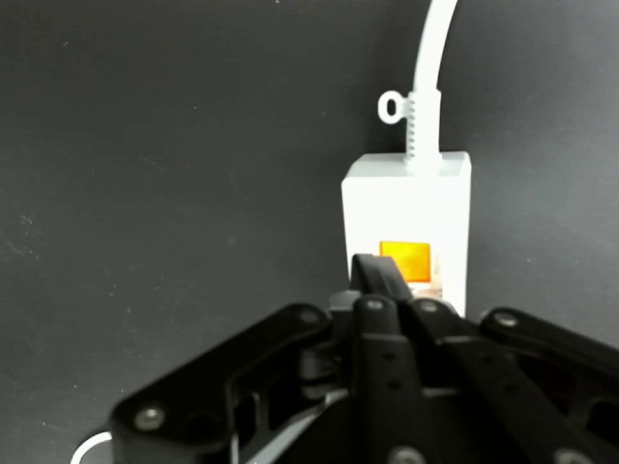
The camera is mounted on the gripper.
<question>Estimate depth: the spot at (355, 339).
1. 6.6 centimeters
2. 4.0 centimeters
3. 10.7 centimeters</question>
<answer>3.</answer>
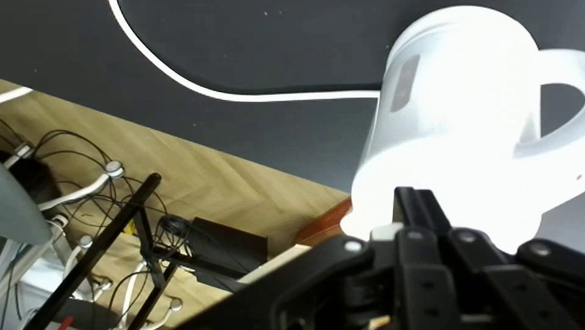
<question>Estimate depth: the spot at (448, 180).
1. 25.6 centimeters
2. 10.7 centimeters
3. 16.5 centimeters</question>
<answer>1.</answer>
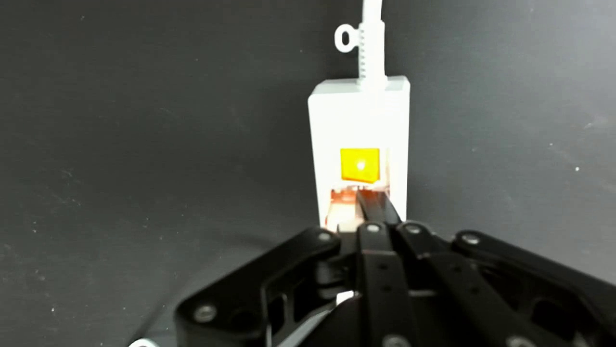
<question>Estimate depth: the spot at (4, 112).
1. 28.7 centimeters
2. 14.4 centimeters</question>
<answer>1.</answer>
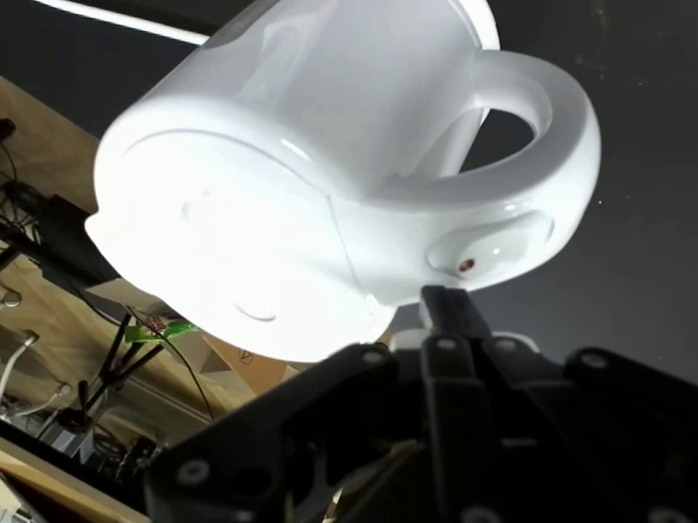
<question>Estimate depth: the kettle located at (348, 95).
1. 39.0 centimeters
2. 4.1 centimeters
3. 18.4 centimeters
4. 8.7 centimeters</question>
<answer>3.</answer>
